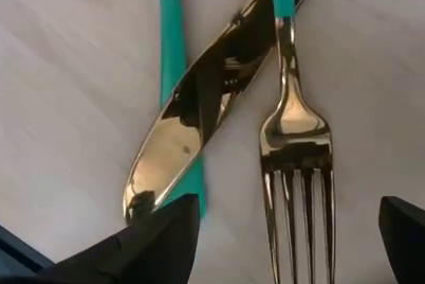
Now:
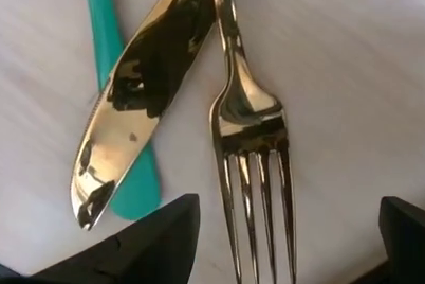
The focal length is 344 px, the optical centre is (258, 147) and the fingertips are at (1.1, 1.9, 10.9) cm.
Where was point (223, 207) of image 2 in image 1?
[266, 222]
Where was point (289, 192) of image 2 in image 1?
[329, 211]
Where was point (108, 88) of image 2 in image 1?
[166, 106]
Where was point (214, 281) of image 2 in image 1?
out of view
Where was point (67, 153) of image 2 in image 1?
[125, 161]
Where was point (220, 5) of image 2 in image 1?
[280, 30]
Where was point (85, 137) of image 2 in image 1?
[141, 149]
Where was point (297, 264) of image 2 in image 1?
[335, 281]
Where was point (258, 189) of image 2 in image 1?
[300, 206]
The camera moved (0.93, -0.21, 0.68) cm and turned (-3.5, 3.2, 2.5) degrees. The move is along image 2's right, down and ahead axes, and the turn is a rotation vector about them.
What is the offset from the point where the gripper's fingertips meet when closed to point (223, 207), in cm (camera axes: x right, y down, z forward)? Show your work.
In image 1: (266, 222)
Lens distortion: small
Corrected for the turn = (266, 222) rotated by (3.5, -3.2, -2.5) degrees = (250, 200)
Shift in x = 250 - 223 = 27 px
Pixels from centre = 250 - 258 = -8 px
Depth = (focal length * move right - pixels from centre * move ahead) / shift = (344 * 0.93 - (-8) * 0.68) / 27 = (319.92 - (-5.44)) / 27 = 325.36 / 27 = 12.1 cm
Right of the camera = (x - centre x) * depth / focal length = (223 - 258) * 12.1 / 344 = -1.2 cm
Down from the camera = (y - centre y) * depth / focal length = (207 - 147) * 12.1 / 344 = 2.1 cm
Offset = (right, down, depth) - fingertips = (-1.2, 2.1, 12.1) - (1.1, 1.9, 10.9) = (-2.3, 0.2, 1.2) cm
Between the fingers? maybe
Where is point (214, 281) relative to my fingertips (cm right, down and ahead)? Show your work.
In image 1: out of view, so can't triangulate
Estimated depth ~ 14.3 cm
Right of the camera = (x - centre x) * depth / focal length = (214 - 258) * 14.3 / 344 = -1.8 cm
Down from the camera = (y - centre y) * depth / focal length = (281 - 147) * 14.3 / 344 = 5.6 cm
Offset = (right, down, depth) - fingertips = (-1.8, 5.6, 14.3) - (1.1, 1.9, 10.9) = (-2.9, 3.7, 3.4) cm
Between the fingers? no
